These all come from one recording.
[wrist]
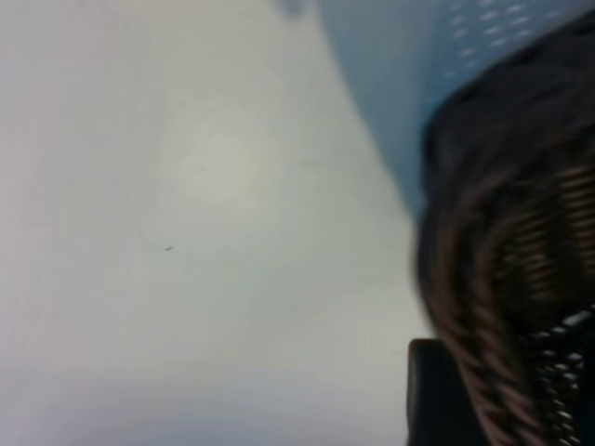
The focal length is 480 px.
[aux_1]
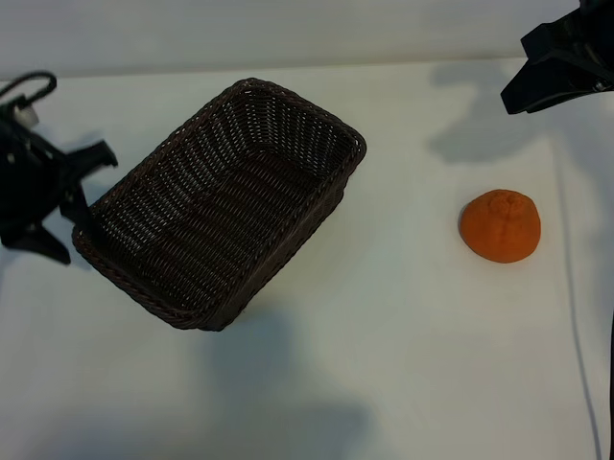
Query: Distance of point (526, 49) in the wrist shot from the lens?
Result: roughly 8 in
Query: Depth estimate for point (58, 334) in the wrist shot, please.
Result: roughly 9 in
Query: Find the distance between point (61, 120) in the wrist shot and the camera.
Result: roughly 7 in
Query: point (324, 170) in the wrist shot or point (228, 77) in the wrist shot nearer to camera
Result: point (228, 77) in the wrist shot
